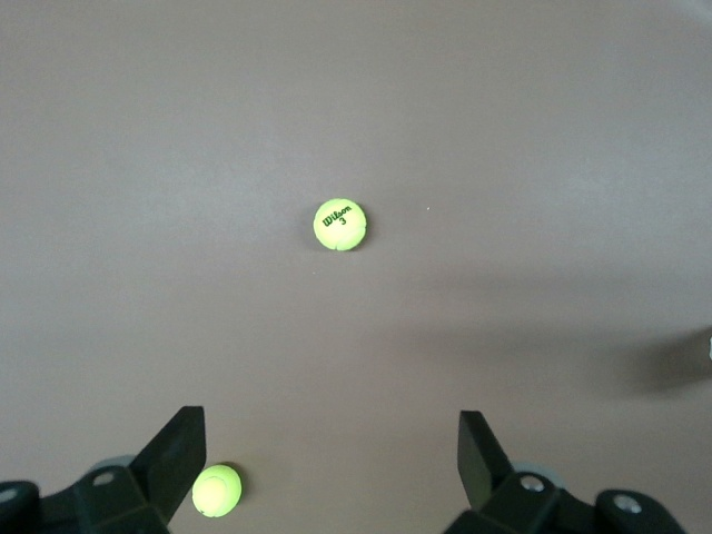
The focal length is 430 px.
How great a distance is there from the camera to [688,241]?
591 millimetres

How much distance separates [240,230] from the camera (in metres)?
0.610

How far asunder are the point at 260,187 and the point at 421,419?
1.328ft

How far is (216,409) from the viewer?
637mm

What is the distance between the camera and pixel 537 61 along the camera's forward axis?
0.574 m

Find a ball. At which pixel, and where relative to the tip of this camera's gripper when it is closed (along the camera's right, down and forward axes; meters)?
[339, 226], offset (-0.014, -0.119, 0.379)

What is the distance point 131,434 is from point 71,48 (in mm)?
561

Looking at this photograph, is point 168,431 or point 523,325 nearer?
point 168,431

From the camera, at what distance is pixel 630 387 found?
2.009 feet

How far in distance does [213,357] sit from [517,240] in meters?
0.467

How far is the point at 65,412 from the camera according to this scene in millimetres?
646

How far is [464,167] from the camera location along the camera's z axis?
59.1cm

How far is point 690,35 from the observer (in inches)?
22.26

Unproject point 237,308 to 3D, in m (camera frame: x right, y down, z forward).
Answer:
(-0.176, 0.053, 0.621)

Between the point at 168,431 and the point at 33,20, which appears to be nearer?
the point at 168,431

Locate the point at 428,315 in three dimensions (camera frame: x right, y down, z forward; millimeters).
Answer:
(98, 62, 612)

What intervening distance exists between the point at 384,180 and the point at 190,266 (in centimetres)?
30.1

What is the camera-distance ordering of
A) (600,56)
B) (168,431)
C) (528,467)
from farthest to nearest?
(528,467), (600,56), (168,431)
